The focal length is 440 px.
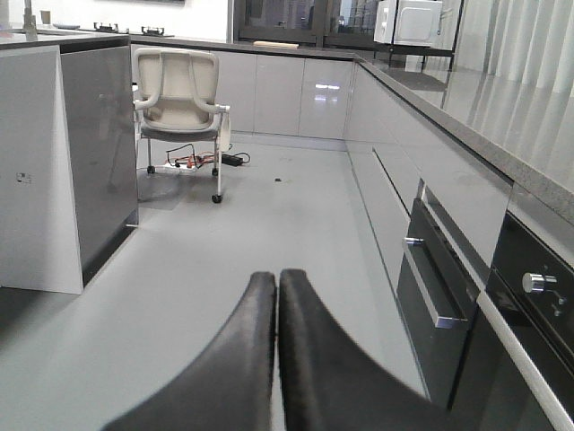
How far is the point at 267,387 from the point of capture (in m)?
0.067

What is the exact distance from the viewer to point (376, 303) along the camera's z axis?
174.0cm

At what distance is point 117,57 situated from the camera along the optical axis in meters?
1.836

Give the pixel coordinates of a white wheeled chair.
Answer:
(180, 100)

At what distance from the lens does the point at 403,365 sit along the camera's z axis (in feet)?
4.698

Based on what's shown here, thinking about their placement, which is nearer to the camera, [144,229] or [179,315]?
[179,315]

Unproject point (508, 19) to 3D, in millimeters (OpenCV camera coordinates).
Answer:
(1209, -922, 2315)

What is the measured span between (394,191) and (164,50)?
136.7 centimetres

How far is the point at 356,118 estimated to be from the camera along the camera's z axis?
3199 mm

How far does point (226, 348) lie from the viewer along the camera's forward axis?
79mm

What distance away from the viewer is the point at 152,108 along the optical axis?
2.448 meters

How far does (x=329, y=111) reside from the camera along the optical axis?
377.6 centimetres

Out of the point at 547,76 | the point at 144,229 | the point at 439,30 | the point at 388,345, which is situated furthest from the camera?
the point at 439,30

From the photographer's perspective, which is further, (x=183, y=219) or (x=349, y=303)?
(x=183, y=219)

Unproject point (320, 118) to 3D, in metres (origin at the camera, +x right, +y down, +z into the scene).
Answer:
(0.383, -0.669, 3.805)

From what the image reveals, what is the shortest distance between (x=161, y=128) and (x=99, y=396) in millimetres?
1537

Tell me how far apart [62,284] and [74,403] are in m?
0.584

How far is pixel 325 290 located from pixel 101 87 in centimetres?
118.5
